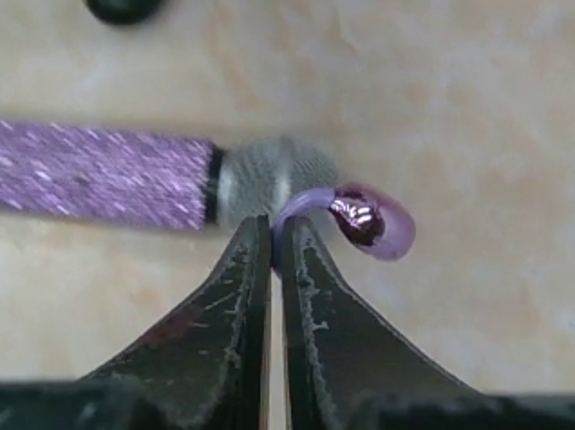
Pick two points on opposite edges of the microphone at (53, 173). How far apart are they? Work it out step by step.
Real size ~ 3.8 cm
Edge pixels: (50, 216), (57, 126)
Size in pixels = sqrt((57 - 50)**2 + (216 - 126)**2) = 90 px
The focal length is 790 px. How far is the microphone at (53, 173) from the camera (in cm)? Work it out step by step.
Depth = focal length * real size / size in pixels = 790 * 3.8 / 90 = 33.4 cm
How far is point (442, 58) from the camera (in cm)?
39.5
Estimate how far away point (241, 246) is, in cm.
12.5
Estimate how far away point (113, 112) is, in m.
0.371
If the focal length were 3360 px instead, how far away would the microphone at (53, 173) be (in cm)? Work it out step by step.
Depth = focal length * real size / size in pixels = 3360 * 3.8 / 90 = 141.9 cm
